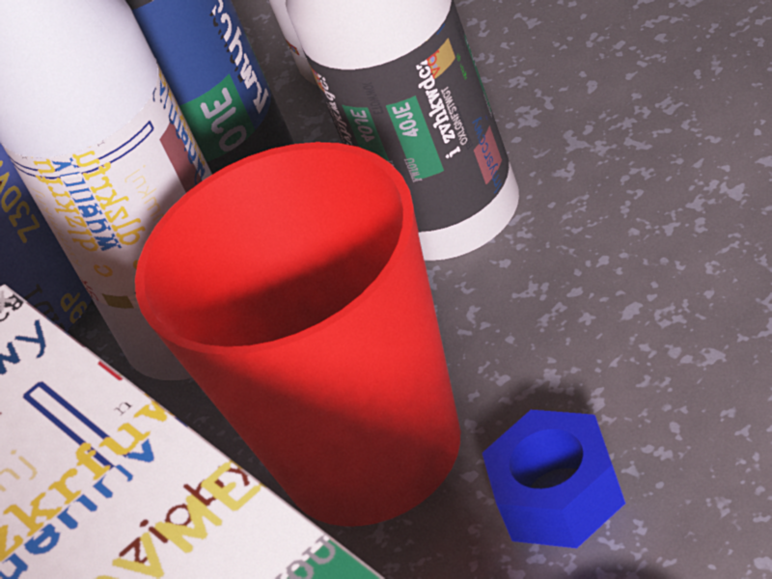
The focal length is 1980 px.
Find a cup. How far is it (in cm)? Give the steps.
Pixel: (281, 275)
Edges: (254, 156), (333, 524)
Size in pixels = √((333 - 254)² + (524 - 156)²) = 376 px
Physical size ≈ 12.6 cm
Distance from the camera = focal length × physical size / size in pixels = 1980 × 12.6 / 376 = 66.4 cm
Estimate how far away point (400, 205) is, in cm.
62.0
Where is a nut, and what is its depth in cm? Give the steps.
Pixel: (564, 502)
Edges: (529, 411), (576, 547)
Size in pixels = √((576 - 529)² + (547 - 411)²) = 144 px
Physical size ≈ 4.8 cm
Distance from the camera = focal length × physical size / size in pixels = 1980 × 4.8 / 144 = 66.0 cm
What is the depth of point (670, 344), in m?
0.678
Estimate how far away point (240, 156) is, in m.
0.763
